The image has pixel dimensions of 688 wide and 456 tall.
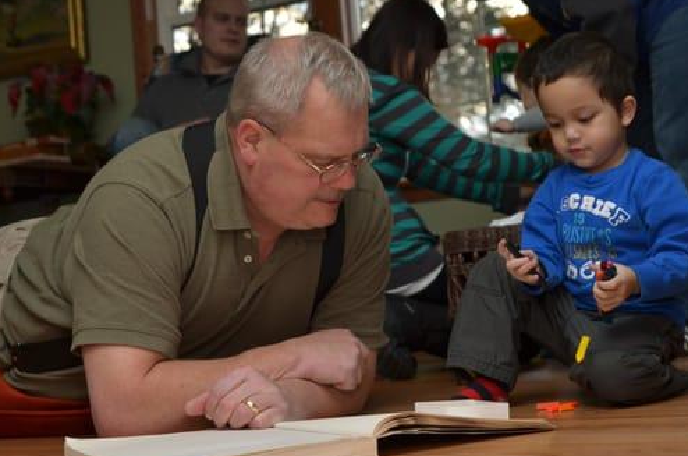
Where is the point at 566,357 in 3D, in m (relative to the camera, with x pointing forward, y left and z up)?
(2.27, -0.41, -0.24)

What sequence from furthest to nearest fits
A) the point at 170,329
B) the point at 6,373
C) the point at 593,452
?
1. the point at 6,373
2. the point at 170,329
3. the point at 593,452

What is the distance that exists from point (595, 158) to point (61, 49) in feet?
13.3

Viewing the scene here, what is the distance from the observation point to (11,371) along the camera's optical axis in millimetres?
2024

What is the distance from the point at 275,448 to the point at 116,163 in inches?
26.1

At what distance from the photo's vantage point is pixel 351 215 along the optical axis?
6.44 ft

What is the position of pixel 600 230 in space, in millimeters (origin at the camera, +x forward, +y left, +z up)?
(2164, -454, -5)

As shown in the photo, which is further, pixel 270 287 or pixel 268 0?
pixel 268 0

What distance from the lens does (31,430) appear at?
2076 millimetres

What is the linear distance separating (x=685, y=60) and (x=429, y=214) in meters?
2.13

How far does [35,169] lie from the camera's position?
5.18 metres

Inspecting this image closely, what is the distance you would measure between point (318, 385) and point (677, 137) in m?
1.45

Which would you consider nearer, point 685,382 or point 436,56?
point 685,382

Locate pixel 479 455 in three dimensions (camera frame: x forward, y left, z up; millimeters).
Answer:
(1454, -161, -270)

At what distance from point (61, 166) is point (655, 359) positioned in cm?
372

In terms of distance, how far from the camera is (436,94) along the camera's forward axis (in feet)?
16.2

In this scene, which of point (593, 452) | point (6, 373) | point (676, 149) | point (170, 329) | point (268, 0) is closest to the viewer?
point (593, 452)

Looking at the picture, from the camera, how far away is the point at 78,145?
5508 millimetres

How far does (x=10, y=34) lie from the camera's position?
593 centimetres

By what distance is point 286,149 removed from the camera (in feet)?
5.67

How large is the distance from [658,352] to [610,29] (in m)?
1.01

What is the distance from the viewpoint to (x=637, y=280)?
1.99 meters

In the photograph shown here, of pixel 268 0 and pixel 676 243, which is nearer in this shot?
pixel 676 243
